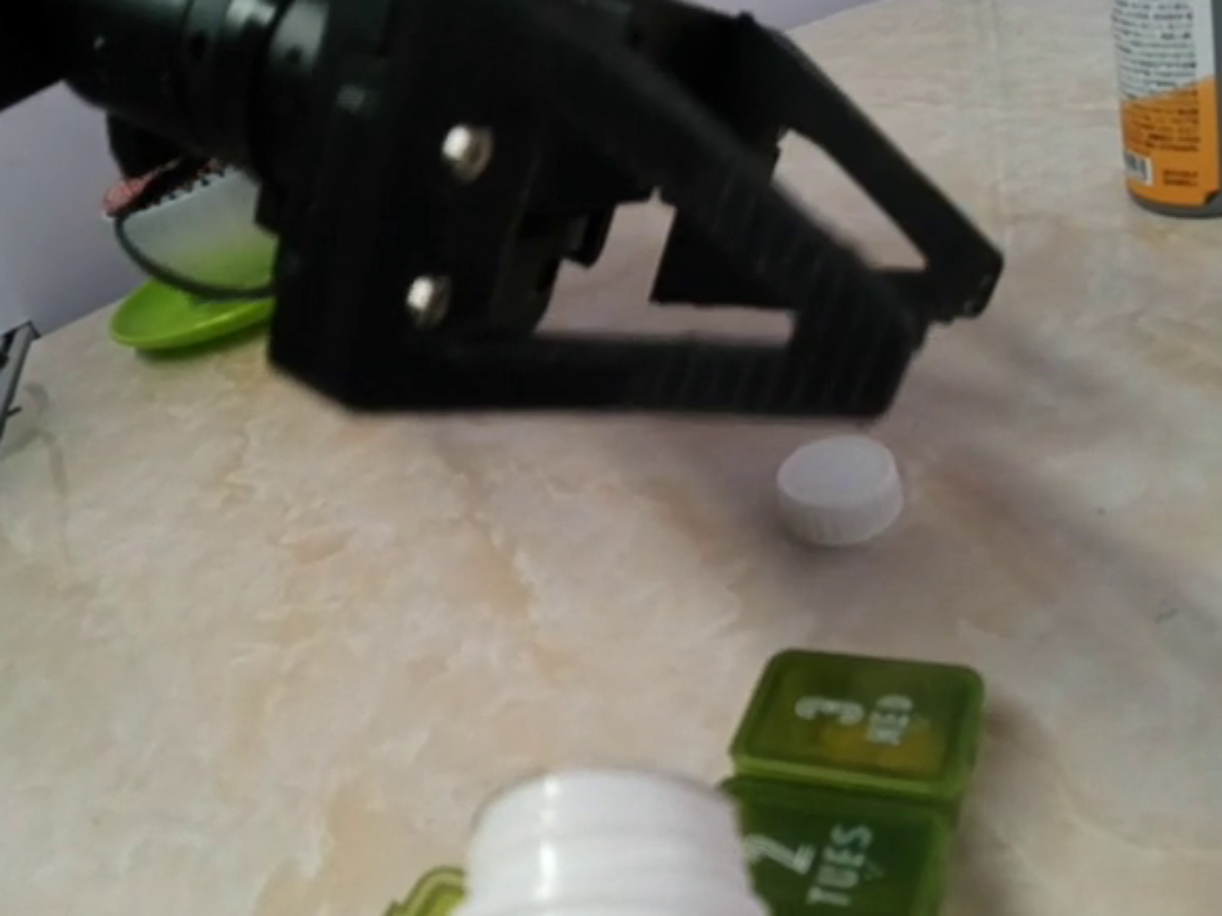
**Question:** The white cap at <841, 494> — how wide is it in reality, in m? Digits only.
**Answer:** 0.029

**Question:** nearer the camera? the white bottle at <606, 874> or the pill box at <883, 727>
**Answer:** white bottle

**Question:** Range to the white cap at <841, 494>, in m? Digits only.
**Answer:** 0.254

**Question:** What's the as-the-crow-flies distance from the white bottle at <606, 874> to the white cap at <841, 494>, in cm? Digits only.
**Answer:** 18.2

